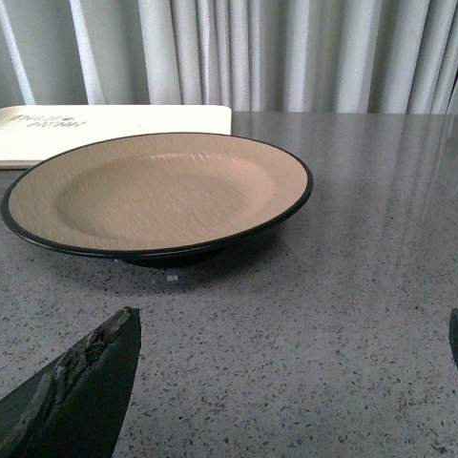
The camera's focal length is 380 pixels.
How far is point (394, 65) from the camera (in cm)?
67.4
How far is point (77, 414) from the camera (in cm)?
7.1
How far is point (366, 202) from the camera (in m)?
0.37
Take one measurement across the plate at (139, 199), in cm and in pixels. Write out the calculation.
Physical size ≈ 20.8 cm
Edge pixels: (3, 217), (312, 178)
Size in pixels = √((312 - 3)² + (217 - 178)²) = 311 px
